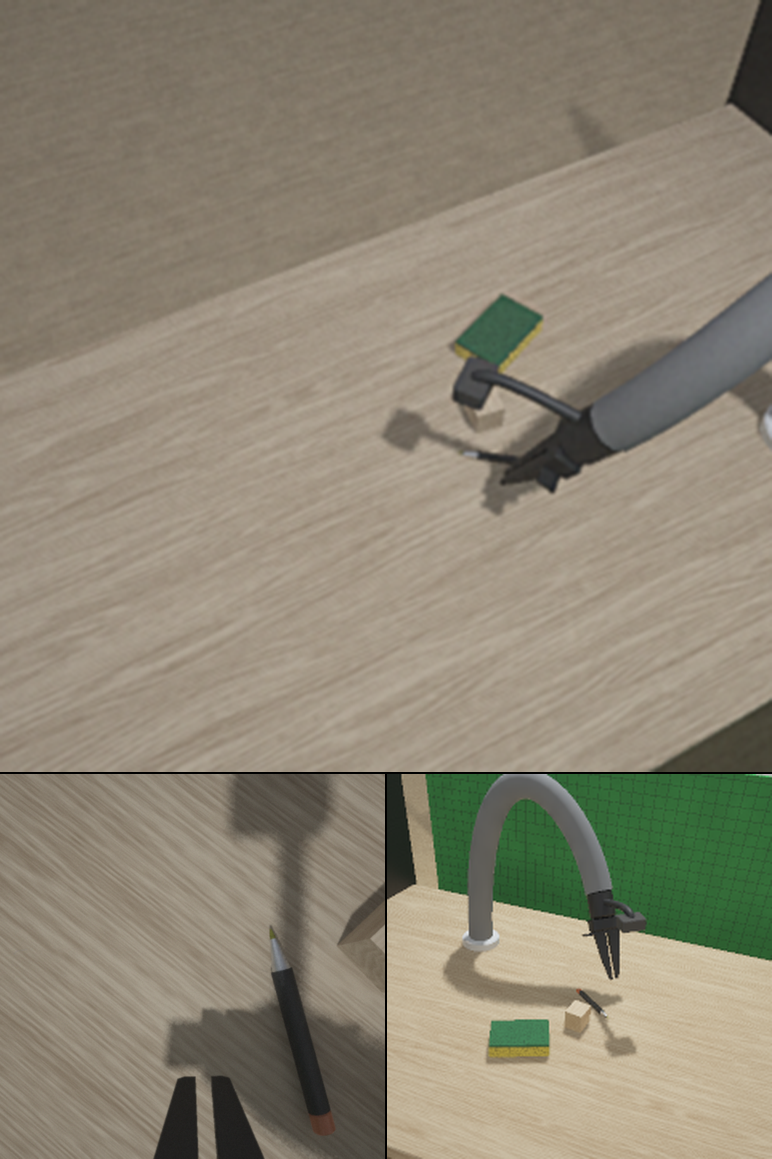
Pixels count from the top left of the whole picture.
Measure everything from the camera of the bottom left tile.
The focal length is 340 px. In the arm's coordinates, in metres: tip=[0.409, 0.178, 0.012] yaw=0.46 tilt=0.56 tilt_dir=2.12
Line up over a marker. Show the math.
Marker: at (301, 1041)
Where the gripper would land: (204, 1051)
Error right in the picture ~ 0.051 m
Error up in the picture ~ 0.007 m
Picture right, in the arm's axes = (cos(yaw), sin(yaw)) = (cos(0.46), sin(0.46)) = (0.896, 0.444)
Picture up, in the arm's axes = (-sin(yaw), cos(yaw)) = (-0.444, 0.896)
Move = error right * picture right + error up * picture up = 0.051 * (0.896, 0.444) + 0.007 * (-0.444, 0.896) = (0.043, 0.029) m
New position = tip + move = (0.409, 0.178) + (0.043, 0.029) = (0.452, 0.207) m
Length of the move = sqrt(0.043**2 + 0.029**2) = 0.052 m
Lined up before the move (within 0.02 m)? 0.052 >= 0.02, so no
